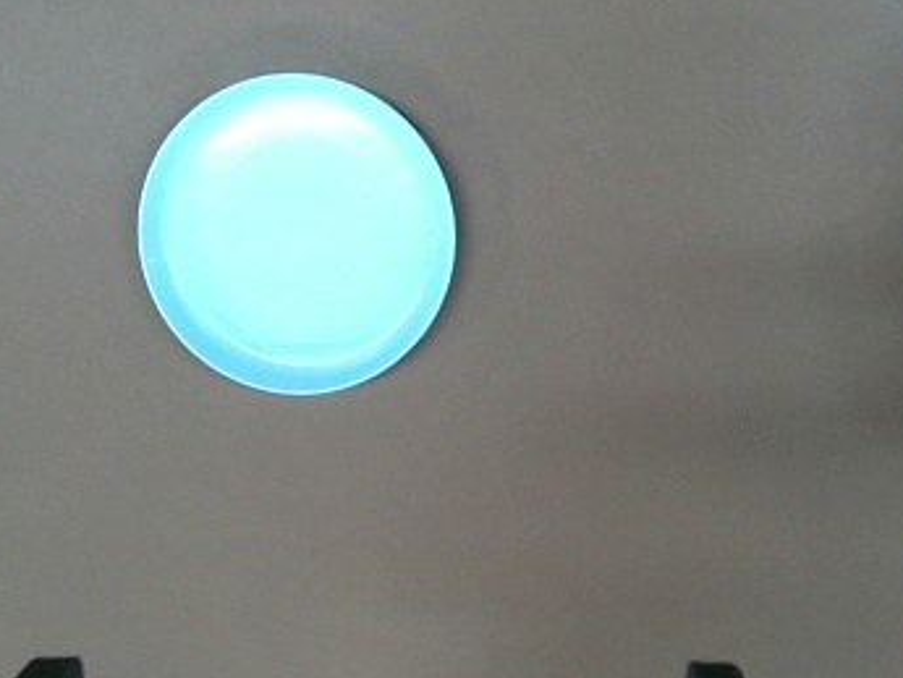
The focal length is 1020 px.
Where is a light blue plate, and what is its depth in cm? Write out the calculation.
Pixel: (297, 221)
Edge pixels: (295, 74), (295, 393)
Size in the image = 393 - 74 = 319 px
True size ≈ 18.4 cm
Distance = focal length · true size / size in the image = 1020 · 18.4 / 319 = 58.8 cm
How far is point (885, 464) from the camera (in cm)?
60.9
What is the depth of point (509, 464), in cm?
62.1
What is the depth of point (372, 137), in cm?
58.1
